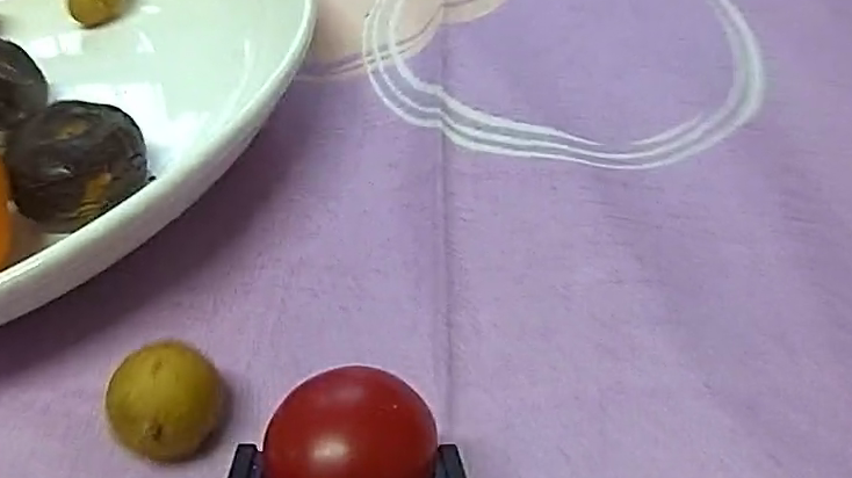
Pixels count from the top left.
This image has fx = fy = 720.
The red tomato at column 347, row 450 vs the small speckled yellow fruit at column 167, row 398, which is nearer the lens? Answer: red tomato
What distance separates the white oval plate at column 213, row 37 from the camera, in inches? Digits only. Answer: 10.1
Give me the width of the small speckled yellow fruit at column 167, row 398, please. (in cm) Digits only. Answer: 2.5
